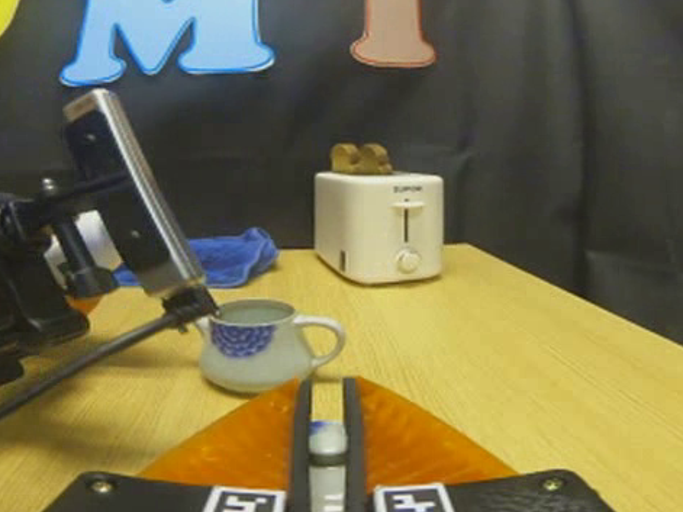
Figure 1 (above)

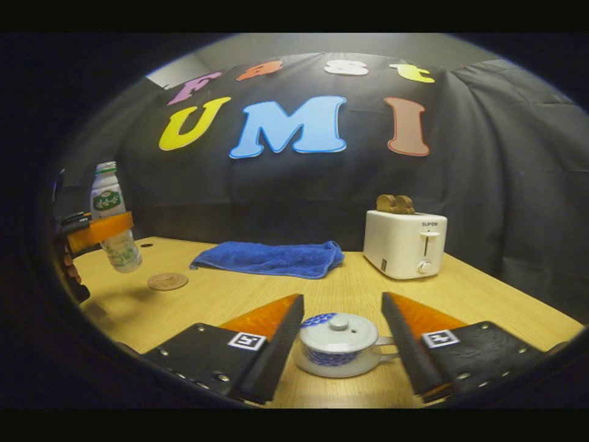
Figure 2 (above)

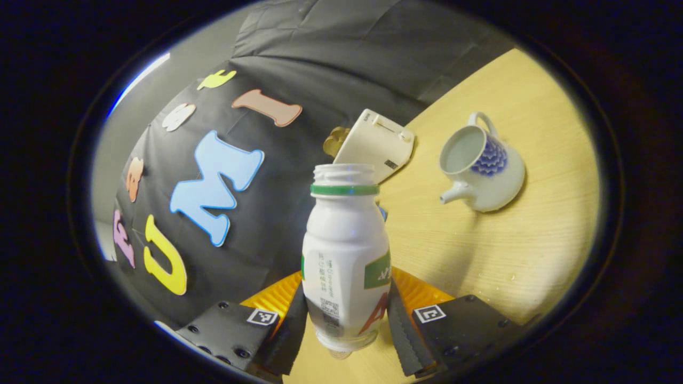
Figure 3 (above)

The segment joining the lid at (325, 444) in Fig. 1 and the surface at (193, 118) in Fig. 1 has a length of 66.8 centimeters.
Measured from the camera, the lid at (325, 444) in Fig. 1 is 10.7 centimeters away.
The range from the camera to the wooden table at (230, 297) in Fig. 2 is 28.4 centimeters.
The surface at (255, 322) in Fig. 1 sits 31.2 centimeters from the camera.
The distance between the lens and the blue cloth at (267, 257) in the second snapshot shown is 42.1 centimeters.
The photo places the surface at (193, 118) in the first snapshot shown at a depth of 66.9 centimeters.
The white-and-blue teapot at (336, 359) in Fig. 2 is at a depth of 10.6 centimeters.
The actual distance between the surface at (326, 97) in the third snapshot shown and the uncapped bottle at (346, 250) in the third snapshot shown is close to 69.5 centimeters.
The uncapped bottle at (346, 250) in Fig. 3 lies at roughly 7.7 centimeters from the camera.
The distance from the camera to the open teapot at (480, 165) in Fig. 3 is 11.0 centimeters.
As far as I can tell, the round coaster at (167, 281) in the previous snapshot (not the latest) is 32.0 centimeters from the camera.
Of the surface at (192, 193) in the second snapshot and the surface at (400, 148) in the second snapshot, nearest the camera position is the surface at (400, 148) in the second snapshot.
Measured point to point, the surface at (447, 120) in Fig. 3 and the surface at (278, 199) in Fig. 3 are 53.2 centimeters apart.
